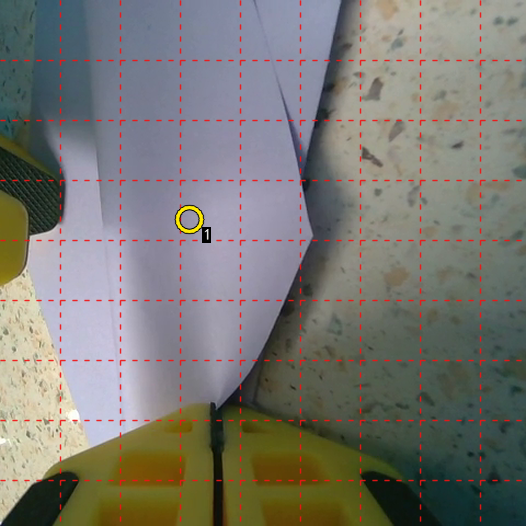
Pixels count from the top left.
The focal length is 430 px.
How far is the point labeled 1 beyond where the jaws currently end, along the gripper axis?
1.6 centimeters.
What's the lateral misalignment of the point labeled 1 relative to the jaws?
Left: 0.6 centimeters.
